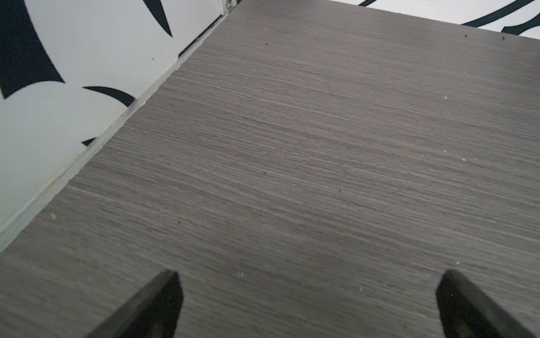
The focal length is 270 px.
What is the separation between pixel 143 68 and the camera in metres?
0.341

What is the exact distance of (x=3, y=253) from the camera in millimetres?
195

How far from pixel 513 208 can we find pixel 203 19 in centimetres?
44.4

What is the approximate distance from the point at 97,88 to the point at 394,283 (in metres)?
0.321

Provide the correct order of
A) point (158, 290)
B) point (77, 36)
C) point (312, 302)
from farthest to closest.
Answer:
point (77, 36), point (312, 302), point (158, 290)

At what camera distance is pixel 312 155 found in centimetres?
21.8

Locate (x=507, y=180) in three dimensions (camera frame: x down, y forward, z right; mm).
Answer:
(9, 189, 187)

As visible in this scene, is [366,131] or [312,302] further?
[366,131]

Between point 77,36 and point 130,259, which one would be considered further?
point 77,36

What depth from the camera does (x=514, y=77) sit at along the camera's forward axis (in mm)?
256

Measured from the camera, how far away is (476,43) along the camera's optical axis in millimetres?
295

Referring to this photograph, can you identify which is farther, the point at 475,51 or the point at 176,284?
the point at 475,51

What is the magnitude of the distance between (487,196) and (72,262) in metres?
0.283

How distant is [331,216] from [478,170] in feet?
0.417

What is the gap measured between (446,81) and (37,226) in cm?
36.6

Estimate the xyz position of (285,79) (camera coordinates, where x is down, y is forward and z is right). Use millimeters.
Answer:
(-90, 276, 18)

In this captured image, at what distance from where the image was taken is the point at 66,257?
19.0 cm

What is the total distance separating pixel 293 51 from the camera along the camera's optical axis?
30.2cm

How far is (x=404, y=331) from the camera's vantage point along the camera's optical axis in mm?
148

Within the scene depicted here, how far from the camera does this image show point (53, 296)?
17.8 cm

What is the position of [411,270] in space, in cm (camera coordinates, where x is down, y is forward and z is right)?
(5.8, 16.3, 8.9)

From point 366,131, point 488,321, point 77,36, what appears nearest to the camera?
point 488,321

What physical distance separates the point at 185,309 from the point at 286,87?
0.628ft
